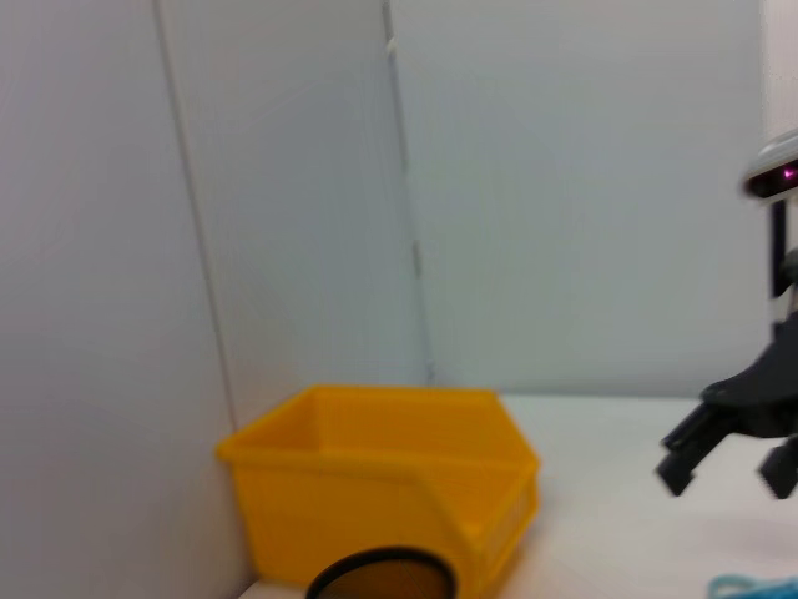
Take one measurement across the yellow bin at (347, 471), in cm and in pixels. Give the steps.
Actual size: about 23.8 cm
Edge pixels: (236, 486), (536, 497)
Apparent size = sqrt((536 - 236)^2 + (497 - 486)^2) = 300 px
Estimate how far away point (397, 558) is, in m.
0.445
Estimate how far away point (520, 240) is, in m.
0.921
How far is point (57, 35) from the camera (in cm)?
47.4
